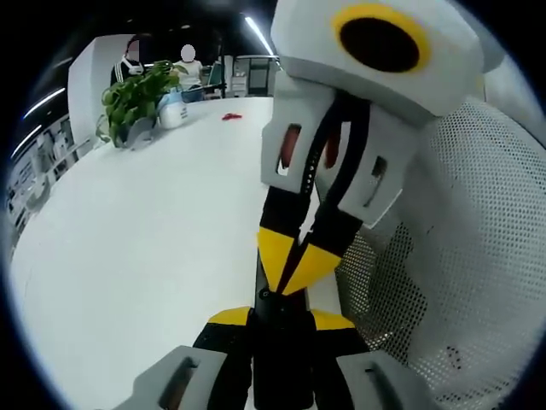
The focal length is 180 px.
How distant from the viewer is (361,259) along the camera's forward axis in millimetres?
167

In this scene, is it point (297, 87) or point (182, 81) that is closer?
point (297, 87)

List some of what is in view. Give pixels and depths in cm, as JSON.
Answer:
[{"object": "black remote", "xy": [264, 282], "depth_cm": 12.0}, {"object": "table", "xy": [154, 222], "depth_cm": 18.7}]

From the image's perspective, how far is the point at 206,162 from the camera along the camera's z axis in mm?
300

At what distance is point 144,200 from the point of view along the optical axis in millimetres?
215

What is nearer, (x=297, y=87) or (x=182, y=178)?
(x=297, y=87)

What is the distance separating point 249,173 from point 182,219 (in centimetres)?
12.8

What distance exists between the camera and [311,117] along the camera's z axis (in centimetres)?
7.4

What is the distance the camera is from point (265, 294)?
112 mm

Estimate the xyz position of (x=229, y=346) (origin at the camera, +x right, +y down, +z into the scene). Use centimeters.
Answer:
(-2.3, 5.7, 6.4)

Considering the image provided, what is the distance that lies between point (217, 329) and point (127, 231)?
0.654 ft

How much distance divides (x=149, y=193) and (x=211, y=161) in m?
0.129

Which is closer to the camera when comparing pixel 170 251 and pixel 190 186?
pixel 170 251

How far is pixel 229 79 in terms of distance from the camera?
4416 millimetres

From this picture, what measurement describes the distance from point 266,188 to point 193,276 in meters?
0.153

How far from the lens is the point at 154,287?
129 mm

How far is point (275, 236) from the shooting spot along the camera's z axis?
0.097 m

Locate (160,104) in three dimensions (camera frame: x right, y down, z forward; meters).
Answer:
(-0.419, -0.396, 0.419)
